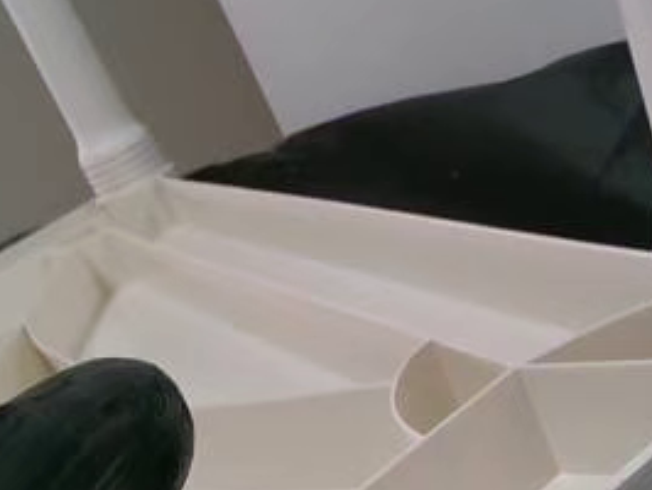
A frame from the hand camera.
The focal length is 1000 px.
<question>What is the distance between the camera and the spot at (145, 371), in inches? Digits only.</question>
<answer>3.8</answer>
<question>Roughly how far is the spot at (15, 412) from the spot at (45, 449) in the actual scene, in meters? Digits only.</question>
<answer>0.008</answer>
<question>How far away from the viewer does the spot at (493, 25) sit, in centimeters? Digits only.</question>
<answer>59.3</answer>
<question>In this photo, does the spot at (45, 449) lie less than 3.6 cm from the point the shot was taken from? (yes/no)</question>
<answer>no</answer>
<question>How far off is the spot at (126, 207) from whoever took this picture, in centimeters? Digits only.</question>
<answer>45.6</answer>
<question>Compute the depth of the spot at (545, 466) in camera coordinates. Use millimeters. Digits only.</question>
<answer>190</answer>
